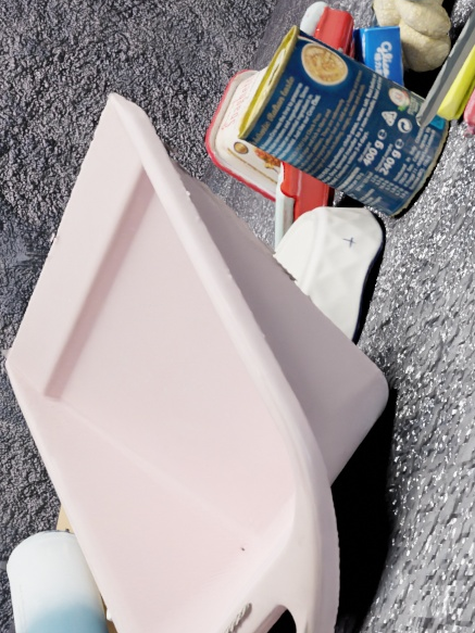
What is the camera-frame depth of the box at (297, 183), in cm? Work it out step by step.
Opposite edges: (316, 2), (286, 232)
Physical size across the line of sight ≈ 17.0 cm
Apparent size = √((316 − 286)² + (232 − 2)²) = 232 px
Focal length ≈ 1000 px
Depth = focal length × physical size / apparent size = 1000 × 17.0 / 232 = 73.3 cm
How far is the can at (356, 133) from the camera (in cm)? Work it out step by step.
Opposite edges: (261, 80), (434, 171)
Physical size across the line of sight ≈ 12.0 cm
Apparent size = √((434 − 261)² + (171 − 80)²) = 195 px
Depth = focal length × physical size / apparent size = 1000 × 12.0 / 195 = 61.5 cm
